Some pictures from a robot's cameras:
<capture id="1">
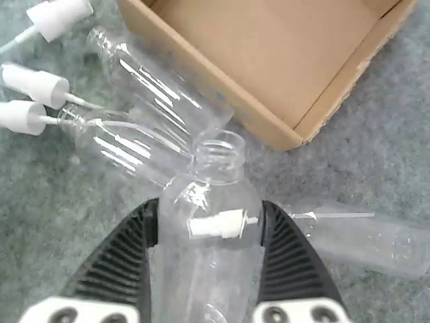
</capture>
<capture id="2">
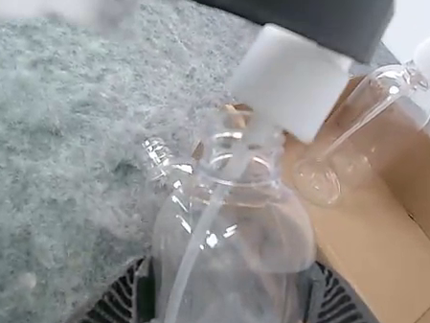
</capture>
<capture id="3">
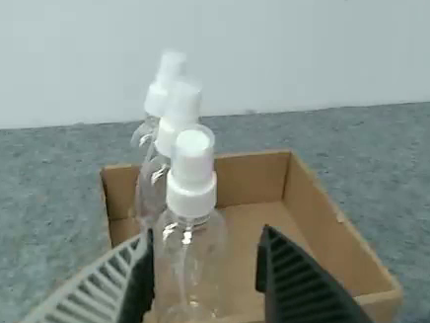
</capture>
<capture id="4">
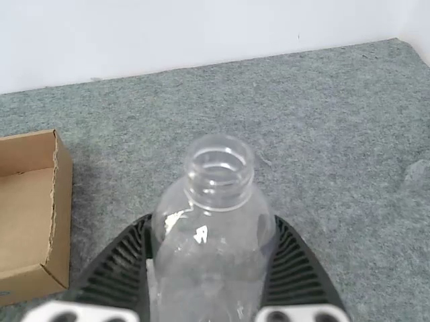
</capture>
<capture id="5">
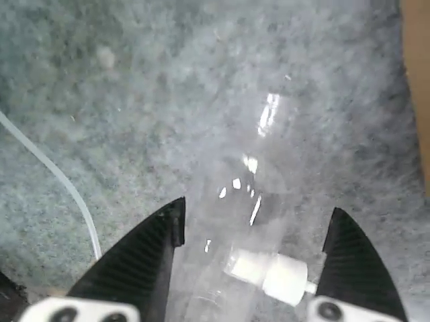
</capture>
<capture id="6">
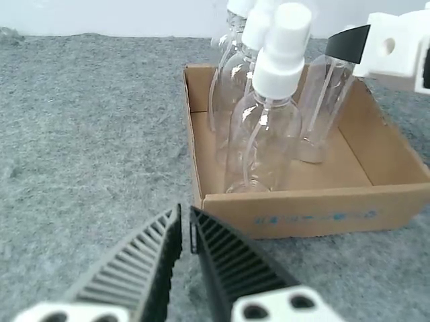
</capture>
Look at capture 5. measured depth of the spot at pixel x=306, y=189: 0.158 metres
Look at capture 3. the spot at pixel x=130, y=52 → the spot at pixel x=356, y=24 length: 0.289 metres
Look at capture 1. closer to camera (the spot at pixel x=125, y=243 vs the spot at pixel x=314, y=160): the spot at pixel x=125, y=243
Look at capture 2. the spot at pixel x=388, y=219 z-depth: 0.295 metres
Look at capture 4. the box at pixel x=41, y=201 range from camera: 0.380 metres
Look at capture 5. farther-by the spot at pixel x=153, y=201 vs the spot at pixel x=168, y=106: 0.029 metres
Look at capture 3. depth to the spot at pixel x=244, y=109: 0.628 metres
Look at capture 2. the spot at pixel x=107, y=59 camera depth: 0.282 metres
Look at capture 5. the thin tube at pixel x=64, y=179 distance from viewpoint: 0.161 metres
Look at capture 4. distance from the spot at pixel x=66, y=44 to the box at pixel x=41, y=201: 0.261 metres
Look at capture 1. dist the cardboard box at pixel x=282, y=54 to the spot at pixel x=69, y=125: 0.176 metres
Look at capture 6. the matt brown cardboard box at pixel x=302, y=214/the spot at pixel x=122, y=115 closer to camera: the matt brown cardboard box at pixel x=302, y=214
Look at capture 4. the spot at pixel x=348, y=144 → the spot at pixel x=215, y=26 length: 0.290 metres
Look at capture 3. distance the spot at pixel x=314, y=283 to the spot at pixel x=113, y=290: 0.045 metres
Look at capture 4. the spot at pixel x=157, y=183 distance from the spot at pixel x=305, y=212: 0.187 metres
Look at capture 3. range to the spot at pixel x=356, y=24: 0.581 metres
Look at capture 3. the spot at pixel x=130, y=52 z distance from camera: 0.542 metres
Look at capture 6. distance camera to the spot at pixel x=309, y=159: 0.331 metres
